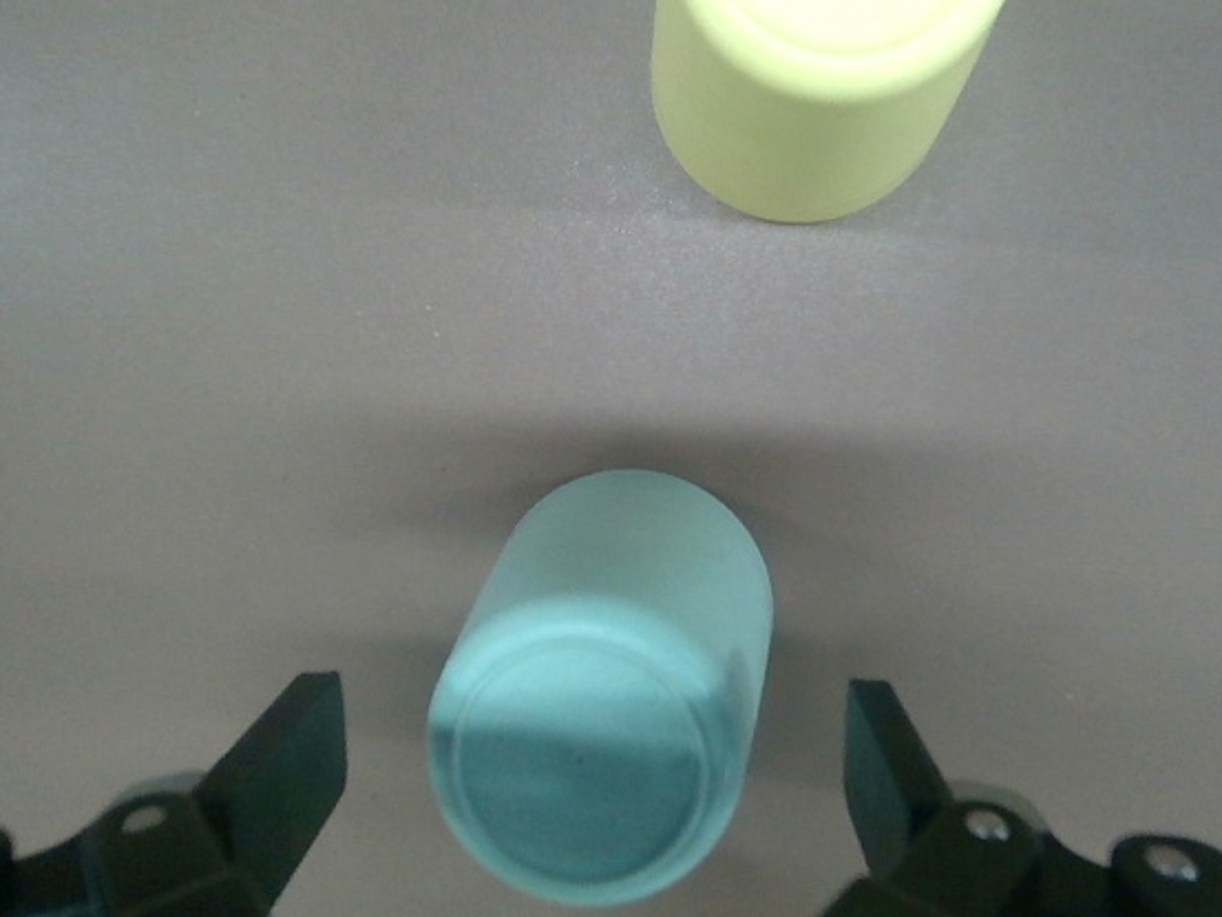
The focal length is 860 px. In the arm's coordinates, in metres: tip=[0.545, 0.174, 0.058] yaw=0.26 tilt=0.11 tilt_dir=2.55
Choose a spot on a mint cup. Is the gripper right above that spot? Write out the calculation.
Mint cup: pixel (604, 714)
Spot straight below the gripper: (603, 701)
Offset right in the picture ≈ 0.003 m
Offset up in the picture ≈ 0.008 m
Picture right, in the arm's axes = (cos(yaw), sin(yaw)) = (cos(0.26), sin(0.26)) = (0.966, 0.257)
Picture up, in the arm's axes = (-sin(yaw), cos(yaw)) = (-0.257, 0.966)
Move = offset right × picture right + offset up × picture up = 0.003 × (0.966, 0.257) + 0.008 × (-0.257, 0.966) = (0.001, 0.008) m
New position = tip + move = (0.545, 0.174) + (0.001, 0.008) = (0.546, 0.182) m
Length of the move = √(0.001² + 0.008²) = 0.008 m
Lined up (within 0.02 m)? 0.008 < 0.02, so yes
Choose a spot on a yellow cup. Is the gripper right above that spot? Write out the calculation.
Yellow cup: pixel (836, 25)
Spot straight below the gripper: (603, 701)
Offset right in the picture ≈ 0.042 m
Offset up in the picture ≈ 0.117 m
Picture right, in the arm's axes = (cos(yaw), sin(yaw)) = (cos(0.26), sin(0.26)) = (0.966, 0.257)
Picture up, in the arm's axes = (-sin(yaw), cos(yaw)) = (-0.257, 0.966)
Move = offset right × picture right + offset up × picture up = 0.042 × (0.966, 0.257) + 0.117 × (-0.257, 0.966) = (0.011, 0.124) m
New position = tip + move = (0.545, 0.174) + (0.011, 0.124) = (0.556, 0.298) m
Length of the move = √(0.011² + 0.124²) = 0.124 m
Lined up (within 0.02 m)? 0.124 ≥ 0.02, so no
